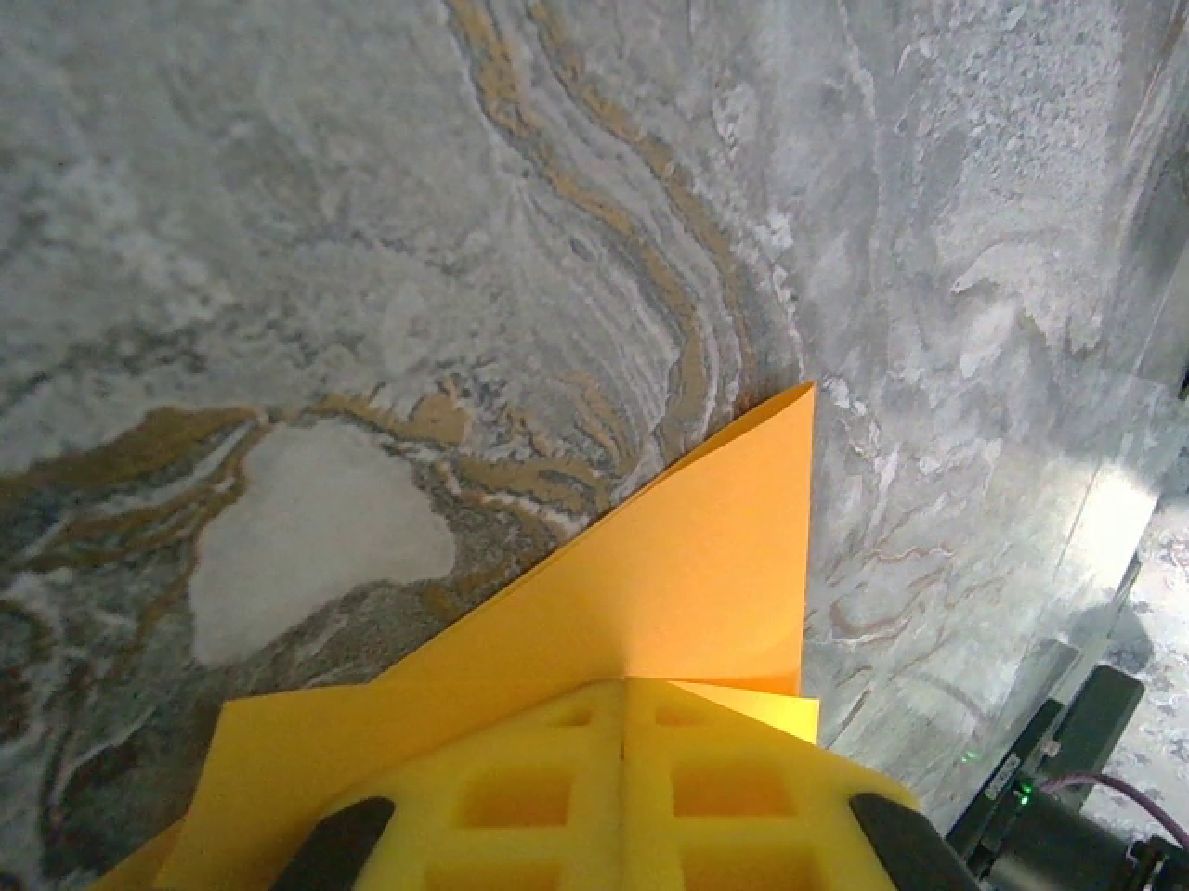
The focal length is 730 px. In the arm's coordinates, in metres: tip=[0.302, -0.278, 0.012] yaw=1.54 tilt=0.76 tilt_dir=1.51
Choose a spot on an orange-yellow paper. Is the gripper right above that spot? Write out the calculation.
Orange-yellow paper: at (682, 585)
Where the gripper would land: (608, 715)
Offset right in the image ≈ 0.011 m
Offset up in the image ≈ 0.016 m
Image right, in the arm's axes = (cos(yaw), sin(yaw)) = (cos(1.54), sin(1.54)) = (0.031, 1.000)
Image up, in the arm's axes = (-sin(yaw), cos(yaw)) = (-1.000, 0.031)
Move = offset right * image right + offset up * image up = 0.011 * (0.031, 1.000) + 0.016 * (-1.000, 0.031) = (-0.016, 0.011) m
New position = tip + move = (0.302, -0.278) + (-0.016, 0.011) = (0.286, -0.267) m
Distance to move = sqrt((-0.016)^2 + 0.011^2) = 0.019 m
Lined up (within 0.02 m)? 0.019 < 0.02, so yes
